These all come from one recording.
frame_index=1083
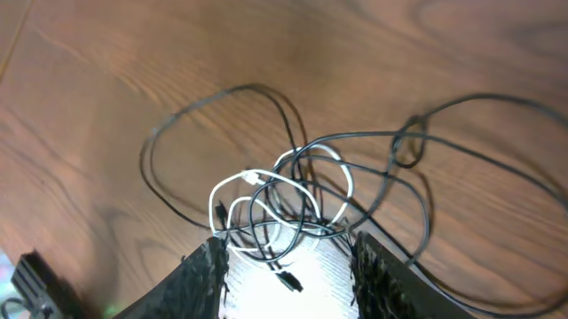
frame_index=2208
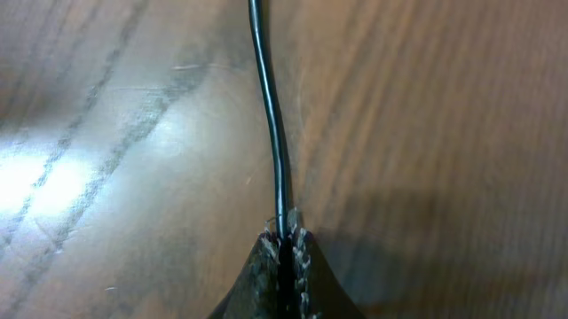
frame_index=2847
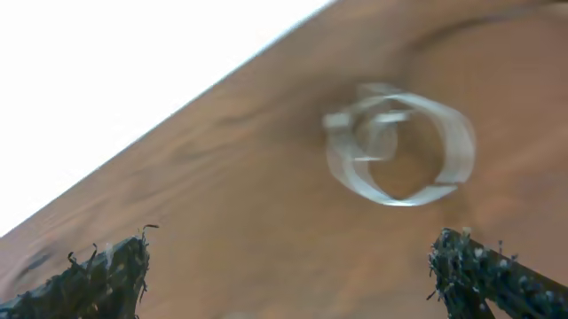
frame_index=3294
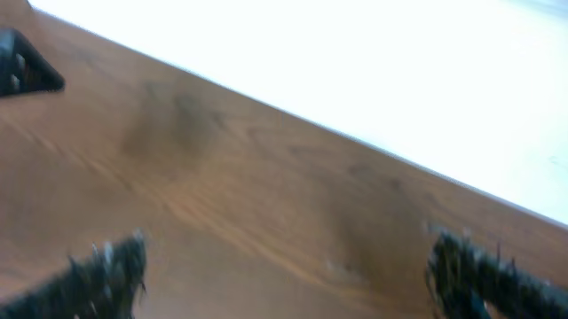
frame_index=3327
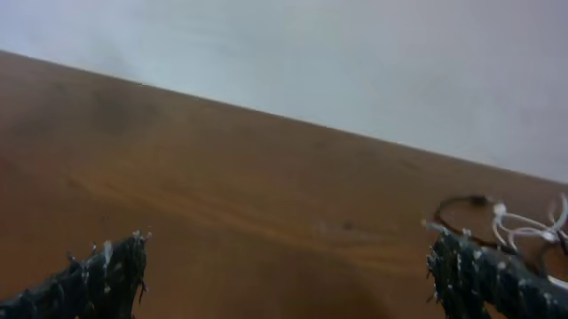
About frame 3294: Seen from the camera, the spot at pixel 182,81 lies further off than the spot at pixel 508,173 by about 0.156m.
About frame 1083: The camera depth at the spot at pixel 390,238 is 0.316m.
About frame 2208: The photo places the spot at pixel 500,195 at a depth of 0.109m.
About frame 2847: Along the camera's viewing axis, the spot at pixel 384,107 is 0.336m out.
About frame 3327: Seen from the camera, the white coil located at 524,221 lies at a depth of 0.445m.
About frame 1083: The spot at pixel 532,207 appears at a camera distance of 0.270m.
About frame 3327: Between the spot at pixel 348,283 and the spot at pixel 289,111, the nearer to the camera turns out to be the spot at pixel 348,283.
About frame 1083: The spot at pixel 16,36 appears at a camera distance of 0.676m.
